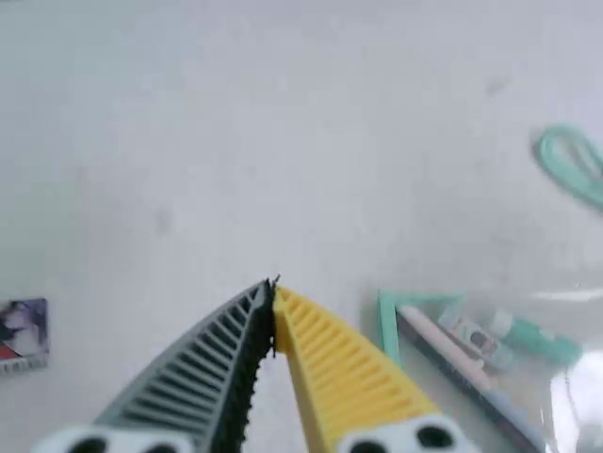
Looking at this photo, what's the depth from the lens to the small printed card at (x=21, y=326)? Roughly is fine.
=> Roughly 31 cm.
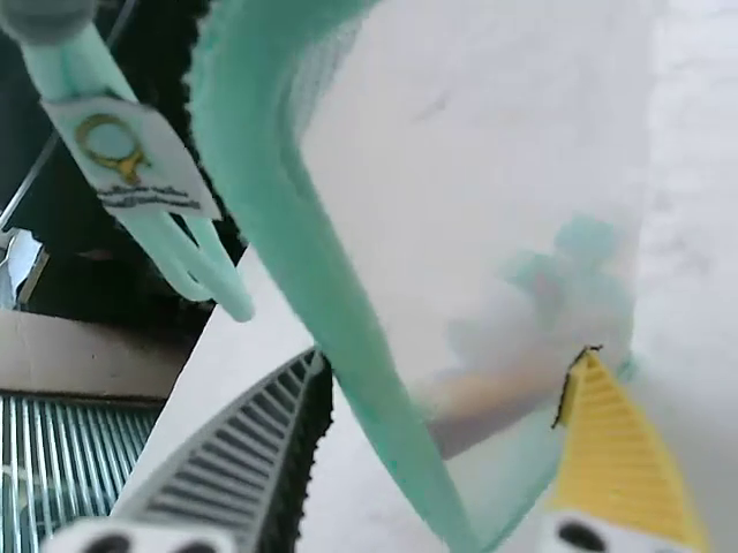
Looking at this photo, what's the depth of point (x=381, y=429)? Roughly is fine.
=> Roughly 11 cm.
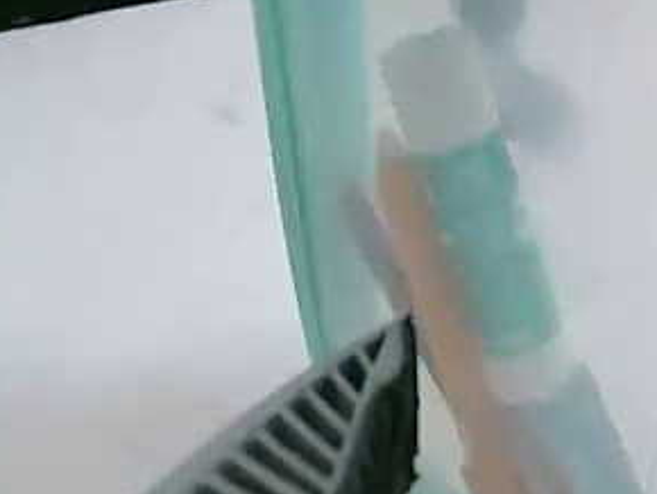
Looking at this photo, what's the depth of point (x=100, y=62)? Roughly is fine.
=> Roughly 48 cm.
